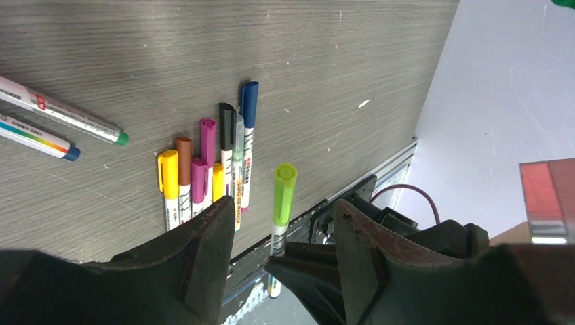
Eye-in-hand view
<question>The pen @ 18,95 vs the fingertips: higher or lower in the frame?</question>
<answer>higher</answer>
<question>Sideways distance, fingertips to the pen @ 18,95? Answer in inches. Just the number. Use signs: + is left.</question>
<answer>5.2</answer>
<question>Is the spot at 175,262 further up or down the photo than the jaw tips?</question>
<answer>down</answer>
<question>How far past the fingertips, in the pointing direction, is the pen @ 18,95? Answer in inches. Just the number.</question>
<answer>1.5</answer>
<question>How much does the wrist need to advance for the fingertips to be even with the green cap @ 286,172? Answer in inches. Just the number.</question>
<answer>0.6</answer>
